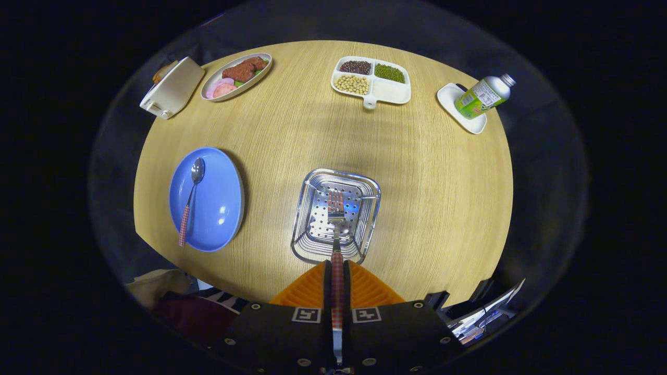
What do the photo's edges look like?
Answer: Dark, with a rounded fisheye vignette.
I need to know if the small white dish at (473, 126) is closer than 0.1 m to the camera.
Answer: no
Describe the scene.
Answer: A gripper with orange fingers holds a utensil with a patterned handle over a metal wire basket on a light wood table. A blue plate with a spoon sits to the left, and a dish of food and a white object are at the upper left. A divided white tray of beans and a green and white bottle on a white dish are toward the back and right.
